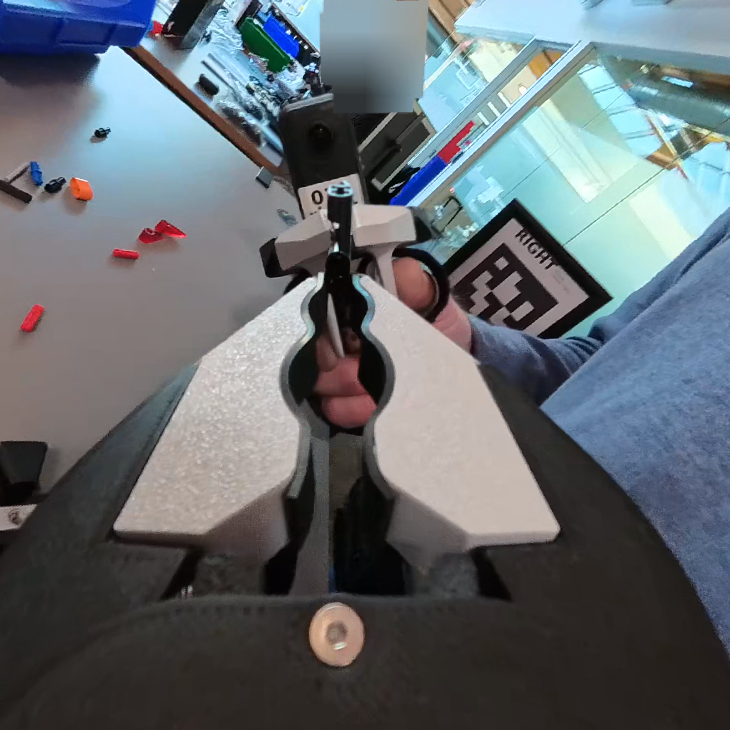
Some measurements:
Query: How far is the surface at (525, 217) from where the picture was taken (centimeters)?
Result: 81.3 centimeters
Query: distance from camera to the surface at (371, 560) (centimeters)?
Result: 25.1 centimeters
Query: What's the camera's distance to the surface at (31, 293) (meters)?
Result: 0.205 meters
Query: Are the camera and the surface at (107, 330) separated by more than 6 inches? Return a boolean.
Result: True
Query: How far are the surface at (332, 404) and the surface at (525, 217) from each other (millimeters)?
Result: 708 millimeters
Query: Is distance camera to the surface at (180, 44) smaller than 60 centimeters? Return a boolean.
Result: False
